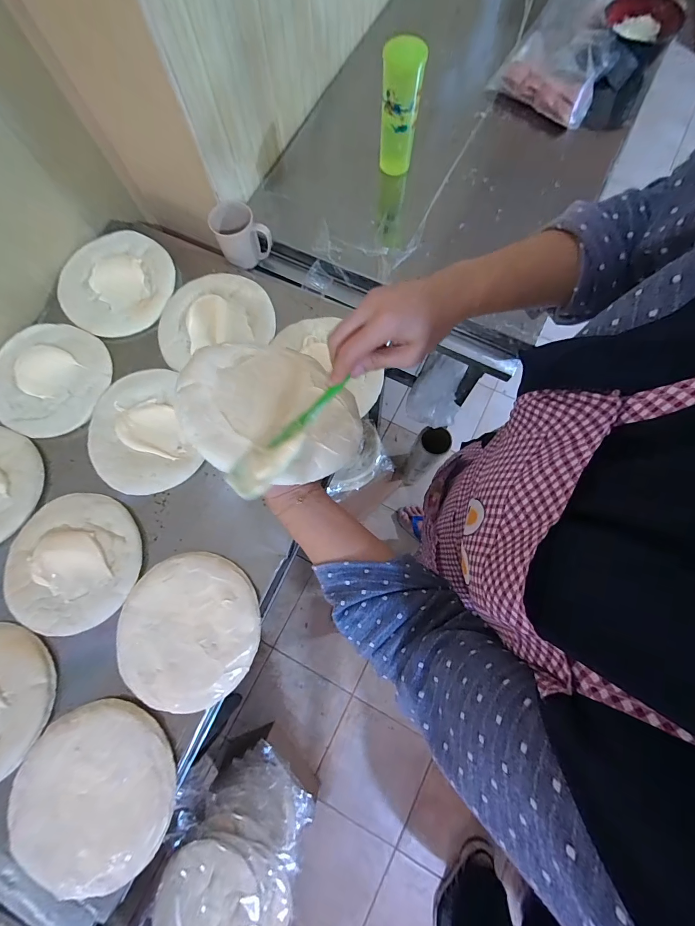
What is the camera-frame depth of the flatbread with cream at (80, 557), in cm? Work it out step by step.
Edge pixels: (72, 493), (72, 635)
Physical size parallel to the image plane: about 21.3 cm
Size in the image = 635 - 493 = 142 px
Focal length: about 360 px
Distance = focal length * physical size / size in the image = 360 * 21.3 / 142 = 54.0 cm
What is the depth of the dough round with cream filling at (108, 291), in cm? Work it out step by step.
Edge pixels: (57, 284), (175, 284)
Physical size parallel to the image plane: about 21.6 cm
Size in the image = 175 - 57 = 118 px
Distance = focal length * physical size / size in the image = 360 * 21.6 / 118 = 65.9 cm
